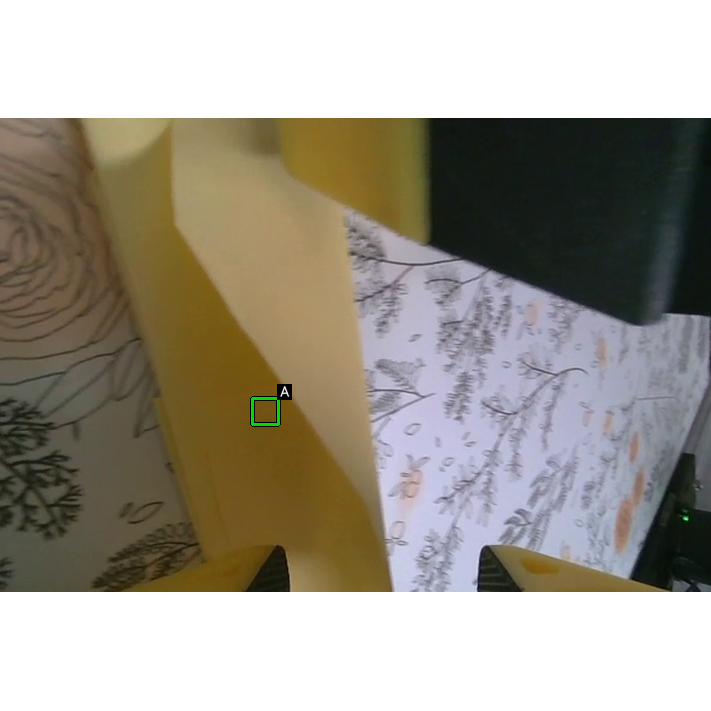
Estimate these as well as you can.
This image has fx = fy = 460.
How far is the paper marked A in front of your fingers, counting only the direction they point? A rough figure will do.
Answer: 2 centimeters
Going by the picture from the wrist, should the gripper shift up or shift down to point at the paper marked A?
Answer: Up
